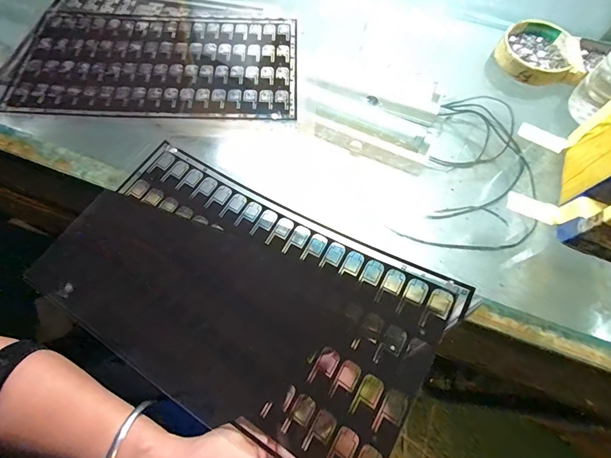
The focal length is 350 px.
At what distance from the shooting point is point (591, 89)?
1.172ft

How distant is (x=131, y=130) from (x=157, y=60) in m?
0.097

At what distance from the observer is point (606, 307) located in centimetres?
47.5

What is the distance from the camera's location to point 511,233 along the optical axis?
50.7cm

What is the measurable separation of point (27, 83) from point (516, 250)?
63.2cm

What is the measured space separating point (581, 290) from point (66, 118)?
25.86 inches

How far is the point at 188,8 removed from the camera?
40.7cm

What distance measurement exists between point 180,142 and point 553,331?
14.39 inches

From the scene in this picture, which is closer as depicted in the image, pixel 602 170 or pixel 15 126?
pixel 602 170

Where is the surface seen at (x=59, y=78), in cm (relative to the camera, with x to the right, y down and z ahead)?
(-26.4, -16.3, 35.6)

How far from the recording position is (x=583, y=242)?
11.54 inches

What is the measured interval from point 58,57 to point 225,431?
412 mm

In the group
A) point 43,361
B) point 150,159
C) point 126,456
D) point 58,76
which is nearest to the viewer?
point 126,456

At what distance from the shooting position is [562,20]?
65.9 cm

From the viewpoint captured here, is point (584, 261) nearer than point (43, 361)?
No

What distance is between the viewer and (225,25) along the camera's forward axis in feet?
1.307

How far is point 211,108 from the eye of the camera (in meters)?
0.350

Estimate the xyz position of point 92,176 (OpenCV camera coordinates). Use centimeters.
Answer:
(-20.0, -5.1, 31.9)

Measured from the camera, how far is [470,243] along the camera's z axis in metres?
0.496

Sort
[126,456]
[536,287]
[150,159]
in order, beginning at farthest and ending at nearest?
[536,287] > [150,159] > [126,456]

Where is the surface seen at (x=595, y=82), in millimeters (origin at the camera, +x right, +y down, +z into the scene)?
(295, -152, 352)

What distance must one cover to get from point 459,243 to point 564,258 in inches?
5.77
